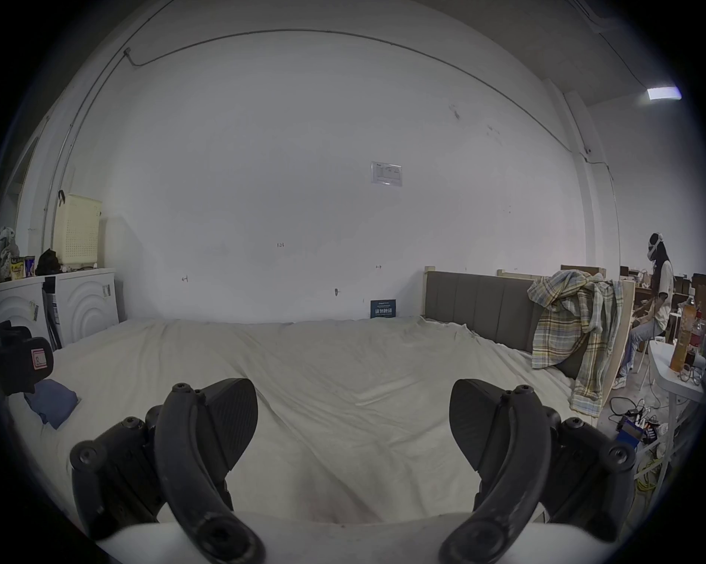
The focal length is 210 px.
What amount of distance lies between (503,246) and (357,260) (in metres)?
1.396

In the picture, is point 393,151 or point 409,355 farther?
point 393,151

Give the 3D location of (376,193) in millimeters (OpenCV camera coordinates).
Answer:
(151, -576, 1296)

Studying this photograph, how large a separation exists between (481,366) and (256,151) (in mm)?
1600

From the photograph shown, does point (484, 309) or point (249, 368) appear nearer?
point (249, 368)

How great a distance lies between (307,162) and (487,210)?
4.892 ft

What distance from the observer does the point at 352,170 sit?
4.095 feet

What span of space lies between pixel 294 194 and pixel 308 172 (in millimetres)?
168

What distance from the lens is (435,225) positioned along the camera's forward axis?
1.414m

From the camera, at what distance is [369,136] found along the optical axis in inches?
49.19

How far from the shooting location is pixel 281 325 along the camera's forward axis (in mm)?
1107

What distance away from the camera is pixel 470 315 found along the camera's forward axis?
2.918ft

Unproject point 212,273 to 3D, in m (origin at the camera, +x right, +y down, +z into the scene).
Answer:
(-0.851, -0.050, 1.102)

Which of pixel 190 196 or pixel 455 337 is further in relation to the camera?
pixel 190 196

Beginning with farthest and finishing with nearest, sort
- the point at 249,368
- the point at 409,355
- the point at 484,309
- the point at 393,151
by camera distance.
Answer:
the point at 393,151 → the point at 484,309 → the point at 409,355 → the point at 249,368

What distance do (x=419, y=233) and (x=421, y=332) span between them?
28.80 inches

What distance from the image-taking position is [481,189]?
1.500m

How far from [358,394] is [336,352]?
28.7cm

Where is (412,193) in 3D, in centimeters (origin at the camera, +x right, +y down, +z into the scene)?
(41.5, -61.4, 135.5)

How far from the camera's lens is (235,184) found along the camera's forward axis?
1.086 m

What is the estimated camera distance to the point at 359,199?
127.5 cm

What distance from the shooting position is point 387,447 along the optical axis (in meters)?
0.328

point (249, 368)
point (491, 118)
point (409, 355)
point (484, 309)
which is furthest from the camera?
point (491, 118)
